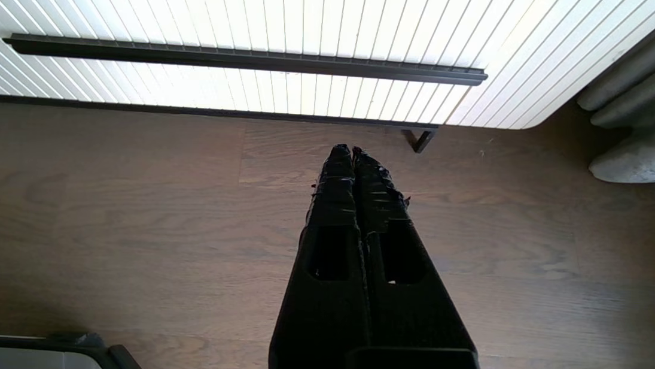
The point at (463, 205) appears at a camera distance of 70.6 cm.
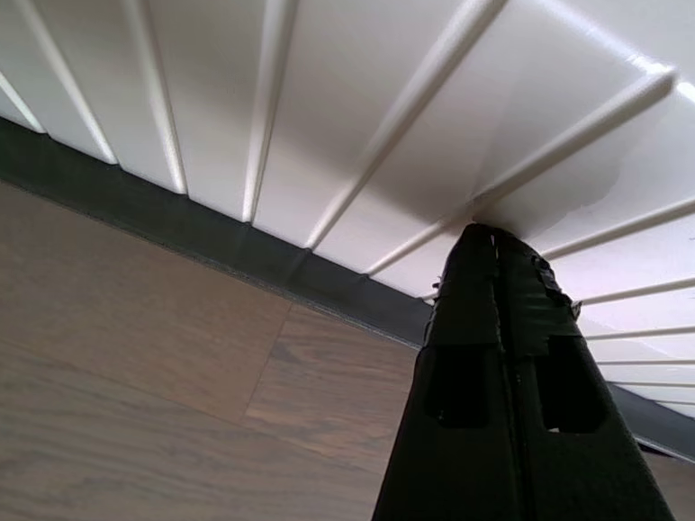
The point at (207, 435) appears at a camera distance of 39.9 cm.
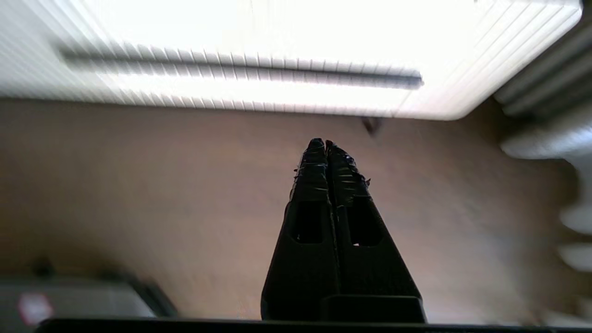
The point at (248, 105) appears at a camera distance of 62.8 cm.
